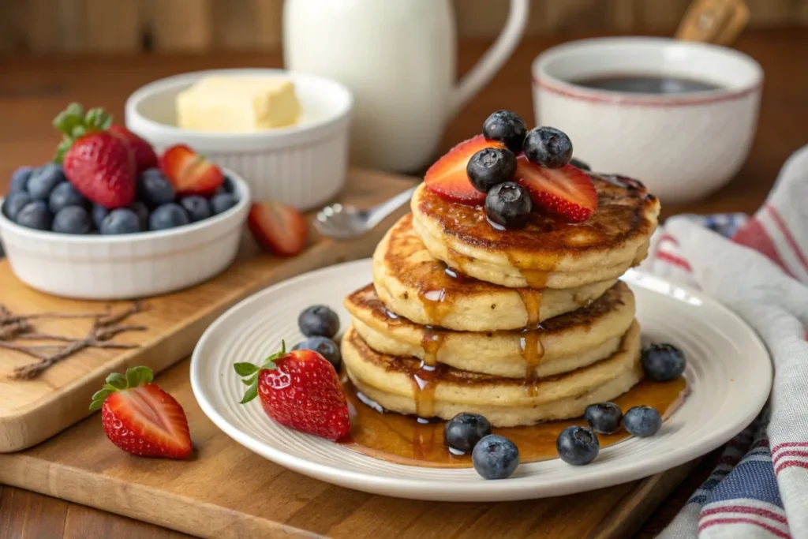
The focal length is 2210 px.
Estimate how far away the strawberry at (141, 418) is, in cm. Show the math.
Endpoints: (90, 409), (184, 409)
Physical size ≈ 3.6 cm
Size in the image = 184 - 90 = 94 px
Distance = focal length * physical size / size in the image = 2210 * 3.6 / 94 = 84.6 cm
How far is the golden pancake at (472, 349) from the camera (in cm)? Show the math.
Endpoints: (351, 322), (635, 318)
Physical size ≈ 11.1 cm
Size in the image = sqrt((635 - 351)^2 + (322 - 318)^2) = 284 px
Distance = focal length * physical size / size in the image = 2210 * 11.1 / 284 = 86.4 cm
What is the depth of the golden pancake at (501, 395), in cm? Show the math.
Endpoints: (348, 378), (641, 372)
Physical size ≈ 11.5 cm
Size in the image = sqrt((641 - 348)^2 + (378 - 372)^2) = 293 px
Distance = focal length * physical size / size in the image = 2210 * 11.5 / 293 = 86.7 cm
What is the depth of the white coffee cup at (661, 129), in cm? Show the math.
Endpoints: (533, 116), (758, 116)
Physical size ≈ 11.3 cm
Size in the image = 758 - 533 = 225 px
Distance = focal length * physical size / size in the image = 2210 * 11.3 / 225 = 111.0 cm
